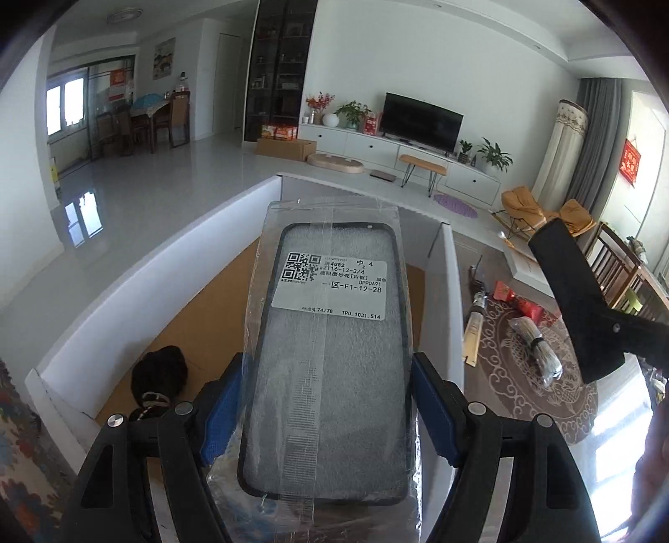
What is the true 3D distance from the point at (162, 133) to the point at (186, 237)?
roughly 4.44 meters

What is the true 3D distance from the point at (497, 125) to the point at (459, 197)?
roughly 1.04 meters

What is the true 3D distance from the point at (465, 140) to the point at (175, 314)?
roughly 3.11 meters

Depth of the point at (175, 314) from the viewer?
roughly 0.30 meters

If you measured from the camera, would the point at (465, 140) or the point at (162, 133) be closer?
the point at (465, 140)

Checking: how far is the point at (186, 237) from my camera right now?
roughly 0.27 meters

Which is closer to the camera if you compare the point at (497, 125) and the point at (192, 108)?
the point at (497, 125)

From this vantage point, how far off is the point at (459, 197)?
roughly 2.50 meters

